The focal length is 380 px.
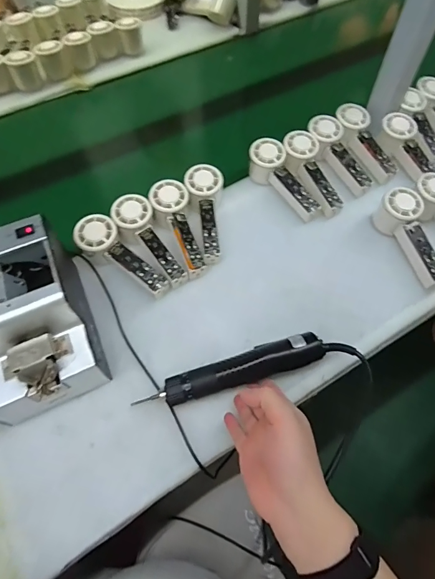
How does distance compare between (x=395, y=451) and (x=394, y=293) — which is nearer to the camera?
(x=394, y=293)

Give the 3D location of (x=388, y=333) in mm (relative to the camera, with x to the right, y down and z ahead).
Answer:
(232, 56, 526)

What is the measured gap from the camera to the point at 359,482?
3.994 feet

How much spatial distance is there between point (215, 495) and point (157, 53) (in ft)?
2.88

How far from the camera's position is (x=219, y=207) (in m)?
0.61

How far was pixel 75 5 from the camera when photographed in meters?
0.84

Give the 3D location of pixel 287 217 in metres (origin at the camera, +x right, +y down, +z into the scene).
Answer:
(0.111, -0.116, 0.596)

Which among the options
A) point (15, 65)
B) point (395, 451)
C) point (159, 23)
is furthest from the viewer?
point (395, 451)

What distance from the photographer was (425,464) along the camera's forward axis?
1.21 m

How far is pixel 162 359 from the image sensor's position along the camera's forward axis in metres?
0.51

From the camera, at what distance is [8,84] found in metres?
0.76

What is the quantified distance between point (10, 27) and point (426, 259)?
3.138 feet

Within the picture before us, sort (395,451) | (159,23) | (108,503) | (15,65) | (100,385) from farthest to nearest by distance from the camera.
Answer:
(395,451) > (159,23) > (15,65) > (100,385) > (108,503)

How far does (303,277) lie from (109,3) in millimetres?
844

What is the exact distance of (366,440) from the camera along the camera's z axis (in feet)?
4.12

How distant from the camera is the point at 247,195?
1.990 ft

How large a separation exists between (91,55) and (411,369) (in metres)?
1.16

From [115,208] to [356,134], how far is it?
42.3 cm

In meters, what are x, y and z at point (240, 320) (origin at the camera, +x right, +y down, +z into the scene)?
(0.032, 0.040, 0.532)

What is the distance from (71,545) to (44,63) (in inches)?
32.19

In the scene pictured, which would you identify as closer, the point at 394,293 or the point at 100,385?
the point at 100,385

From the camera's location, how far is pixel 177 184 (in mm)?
561
